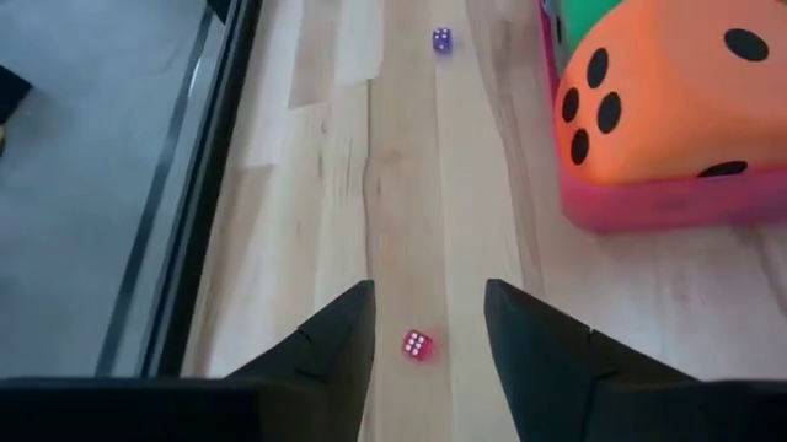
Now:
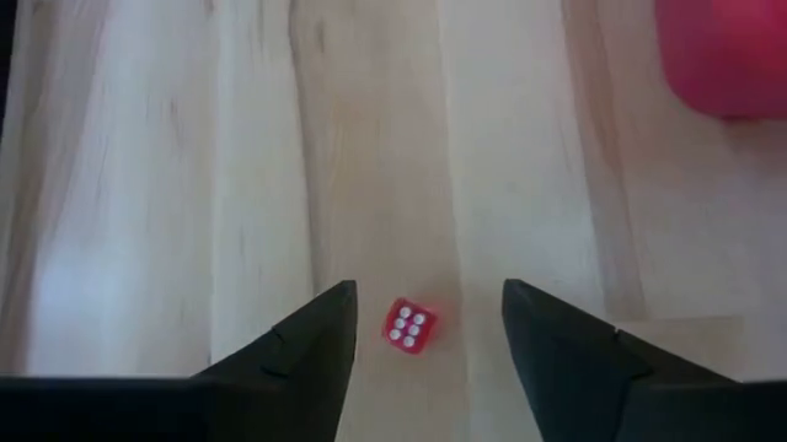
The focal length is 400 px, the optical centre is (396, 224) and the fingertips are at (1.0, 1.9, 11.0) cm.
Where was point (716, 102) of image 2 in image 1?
[592, 218]
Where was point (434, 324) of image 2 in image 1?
[431, 344]
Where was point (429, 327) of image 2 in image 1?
[428, 345]
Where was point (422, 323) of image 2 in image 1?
[423, 341]
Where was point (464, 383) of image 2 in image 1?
[448, 381]
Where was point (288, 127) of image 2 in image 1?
[358, 237]
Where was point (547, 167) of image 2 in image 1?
[499, 263]
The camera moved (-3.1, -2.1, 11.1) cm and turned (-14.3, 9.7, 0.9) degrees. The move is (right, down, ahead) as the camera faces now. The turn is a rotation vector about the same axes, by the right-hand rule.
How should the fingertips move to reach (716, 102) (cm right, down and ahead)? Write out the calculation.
Match in image 1: (592, 218)
Lens distortion: small
Corrected for the turn = (592, 218) rotated by (14.3, -9.7, -0.9) degrees = (518, 117)
Shift in x = 518 - 716 = -198 px
Pixels from centre = 518 - 396 = 122 px
Depth = (focal length * move right - pixels from centre * move ahead) / shift = (400 * (-3.1) - 122 * 11.1) / (-198) = (-1240 - 1354.2) / (-198) = -2594.2 / (-198) = 13.1 cm
Right of the camera ≈ 10.6 cm
Down from the camera ≈ -4.1 cm
From the fingertips = (right, down, depth) - fingertips = (10.6, -4.1, 13.1) - (1.0, 1.9, 11.0) = (9.6, -6.0, 2.1) cm
Is that point where the fingertips would close? no
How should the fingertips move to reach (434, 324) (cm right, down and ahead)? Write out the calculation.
Match in image 1: (431, 344)
Lens distortion: small
Corrected for the turn = (431, 344) rotated by (14.3, -9.7, -0.9) degrees = (364, 240)
Shift in y = 240 - 324 = -84 px
Pixels from centre = 240 - 224 = 16 px
Depth = (focal length * move down - pixels from centre * move ahead) / shift = (400 * (-2.1) - 16 * 11.1) / (-84) = (-840 - 177.6) / (-84) = -1017.6 / (-84) = 12.1 cm
Right of the camera = (x - centre x) * depth / focal length = (434 - 396) * 12.1 / 400 = 1.1 cm
Down from the camera = (y - centre y) * depth / focal length = (324 - 224) * 12.1 / 400 = 3.0 cm
From the fingertips = (right, down, depth) - fingertips = (1.1, 3.0, 12.1) - (1.0, 1.9, 11.0) = (0.1, 1.1, 1.1) cm
Is that point where the fingertips would close? maybe
